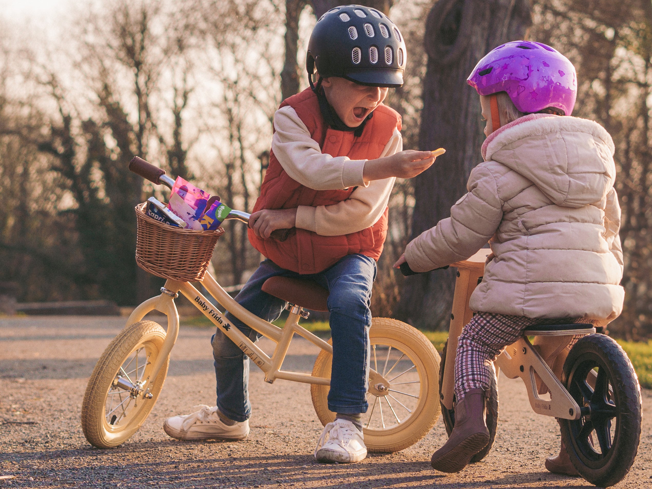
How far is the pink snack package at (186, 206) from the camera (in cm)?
329.3
